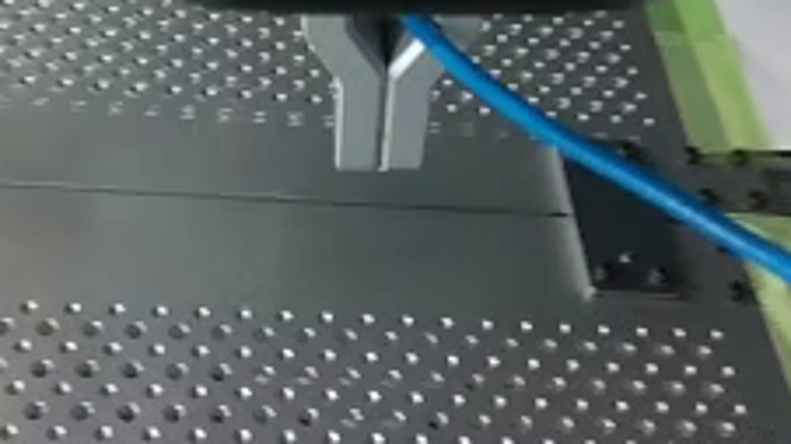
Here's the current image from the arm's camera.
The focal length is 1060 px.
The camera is 45.0 cm above the table.
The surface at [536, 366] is 0.0 cm above the table.
